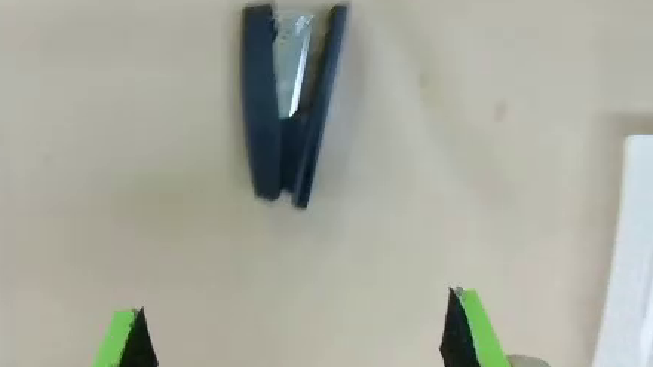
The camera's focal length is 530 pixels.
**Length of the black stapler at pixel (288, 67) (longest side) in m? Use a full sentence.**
In real life, the black stapler at pixel (288, 67) is about 0.107 m long.

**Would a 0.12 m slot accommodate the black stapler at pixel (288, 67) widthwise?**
yes

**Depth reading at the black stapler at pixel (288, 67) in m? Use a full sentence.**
The black stapler at pixel (288, 67) has a depth from the camera of 0.308 m.

